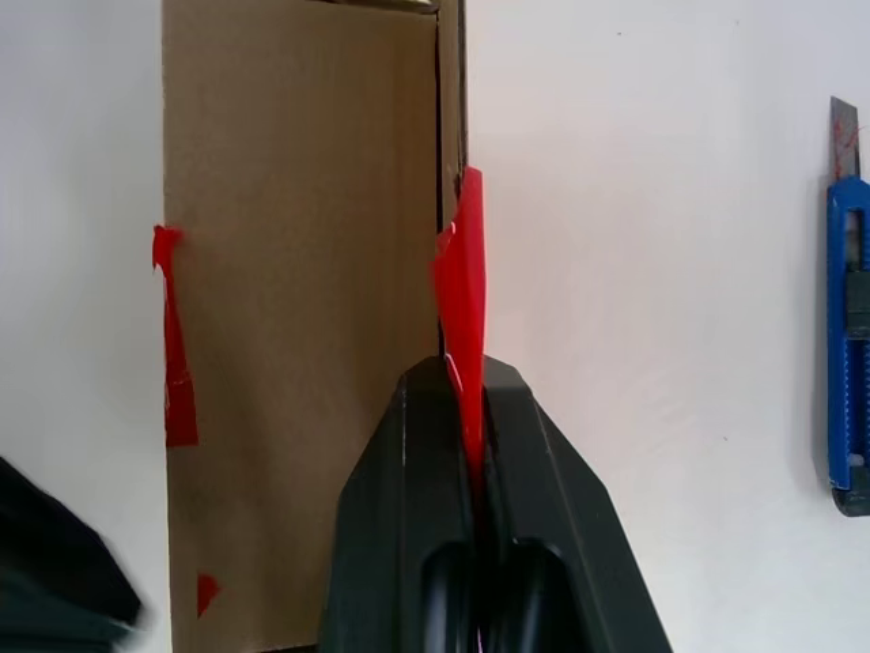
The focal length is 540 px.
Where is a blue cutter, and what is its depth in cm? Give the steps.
Location: (848, 342)
Endpoints: (848, 104), (848, 516)
Span in the image = 516 - 104 = 412 px
Physical span ≈ 15.4 cm
Distance from the camera = focal length × physical span / span in the image = 540 × 15.4 / 412 = 20.2 cm
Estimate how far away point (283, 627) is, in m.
0.096
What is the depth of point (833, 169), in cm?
19.8
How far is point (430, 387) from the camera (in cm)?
7.7
